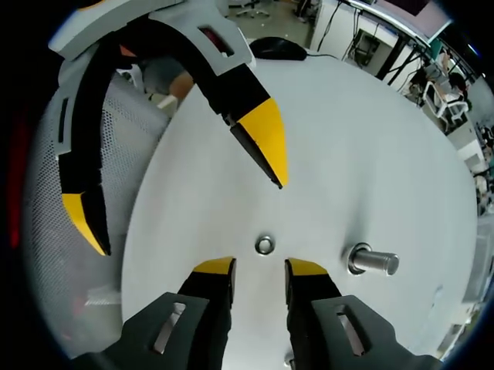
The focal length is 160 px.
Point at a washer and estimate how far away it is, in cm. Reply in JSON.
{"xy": [264, 245], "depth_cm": 15.3}
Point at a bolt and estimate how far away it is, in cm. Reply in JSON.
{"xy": [372, 261], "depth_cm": 10.4}
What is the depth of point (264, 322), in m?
0.131
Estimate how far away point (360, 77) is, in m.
0.228
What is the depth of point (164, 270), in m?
0.146
